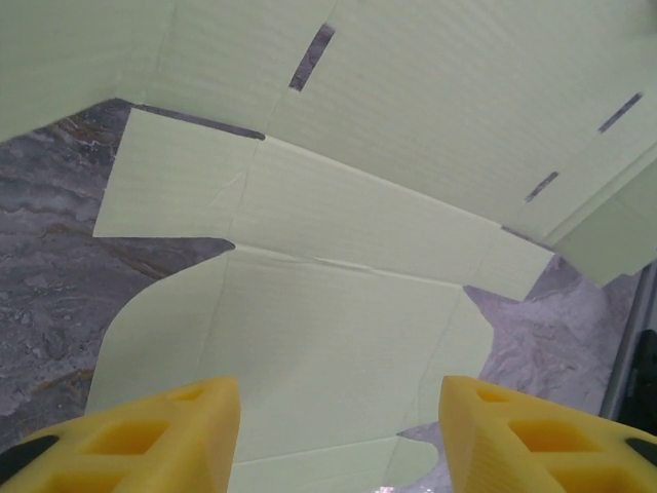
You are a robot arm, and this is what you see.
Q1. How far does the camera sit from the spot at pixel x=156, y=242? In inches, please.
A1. 10.2

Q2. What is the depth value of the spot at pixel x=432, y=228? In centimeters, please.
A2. 18.9

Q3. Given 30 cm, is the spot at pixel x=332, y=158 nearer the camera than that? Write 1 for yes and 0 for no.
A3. 1

